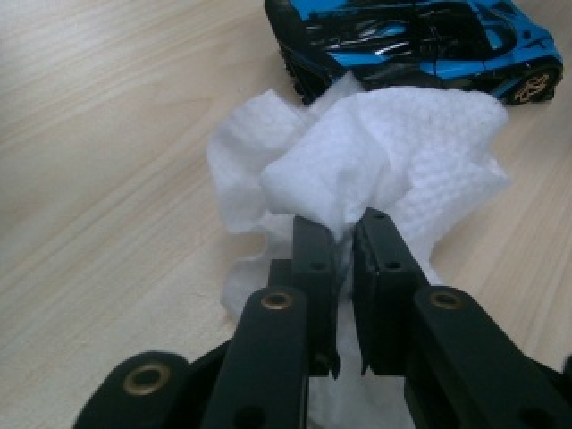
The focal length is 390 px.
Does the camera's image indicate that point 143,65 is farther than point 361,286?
Yes

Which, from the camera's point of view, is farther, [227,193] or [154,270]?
[154,270]

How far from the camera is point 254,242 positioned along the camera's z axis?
0.132m

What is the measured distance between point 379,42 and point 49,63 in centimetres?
13.6

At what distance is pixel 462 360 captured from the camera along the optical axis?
0.048 meters

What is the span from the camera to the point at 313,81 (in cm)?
14.9

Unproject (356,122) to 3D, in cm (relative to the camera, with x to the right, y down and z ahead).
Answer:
(1.7, -2.2, 9.1)

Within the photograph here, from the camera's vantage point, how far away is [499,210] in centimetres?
15.3

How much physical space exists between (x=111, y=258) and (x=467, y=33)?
0.543 feet

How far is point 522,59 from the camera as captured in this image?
0.545ft

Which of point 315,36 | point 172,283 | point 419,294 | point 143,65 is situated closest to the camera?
point 419,294

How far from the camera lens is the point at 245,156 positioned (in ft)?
0.334

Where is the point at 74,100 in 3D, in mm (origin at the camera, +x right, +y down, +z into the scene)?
(-84, -45, 156)

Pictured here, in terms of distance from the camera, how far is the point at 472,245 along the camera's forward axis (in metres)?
0.144

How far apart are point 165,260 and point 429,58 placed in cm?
12.7

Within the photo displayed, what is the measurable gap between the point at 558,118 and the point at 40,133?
23.1 centimetres

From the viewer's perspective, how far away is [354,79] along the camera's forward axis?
13.8cm

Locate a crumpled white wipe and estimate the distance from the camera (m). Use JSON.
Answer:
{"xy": [388, 152], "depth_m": 0.093}
